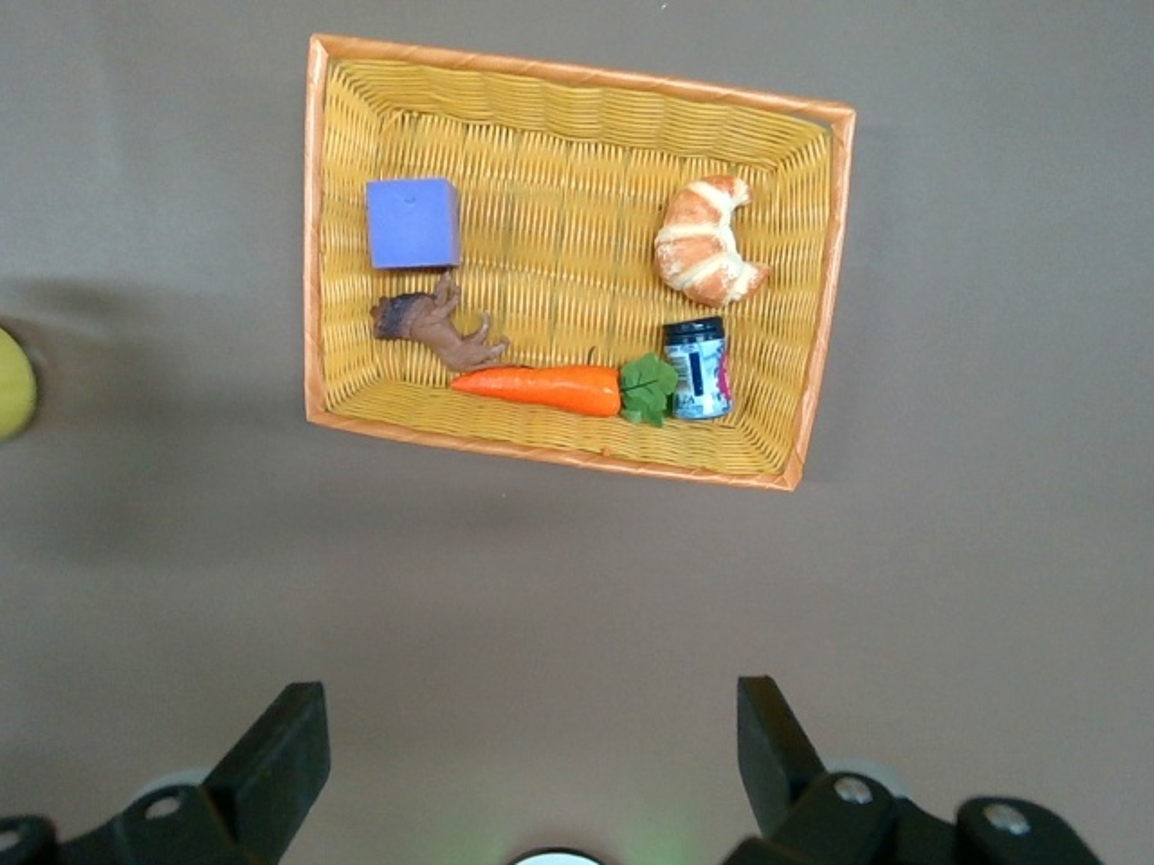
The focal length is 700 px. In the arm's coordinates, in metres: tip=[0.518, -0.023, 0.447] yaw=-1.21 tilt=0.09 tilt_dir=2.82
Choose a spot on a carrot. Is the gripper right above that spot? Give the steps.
Carrot: pixel (574, 388)
Where the gripper would land: (592, 414)
Gap right in the image ≈ -0.014 m
Gap up in the image ≈ 0.021 m
Image right, in the arm's axes = (cos(yaw), sin(yaw)) = (cos(-1.21), sin(-1.21)) = (0.353, -0.936)
Image up, in the arm's axes = (-sin(yaw), cos(yaw)) = (0.936, 0.353)
Move = gap right * image right + gap up * image up = -0.014 * (0.353, -0.936) + 0.021 * (0.936, 0.353) = (0.015, 0.021) m
Target = tip + move = (0.518, -0.023) + (0.015, 0.021) = (0.533, -0.002) m
Distance to move = sqrt(0.015^2 + 0.021^2) = 0.026 m
Lined up (within 0.02 m)? 0.026 >= 0.02, so no
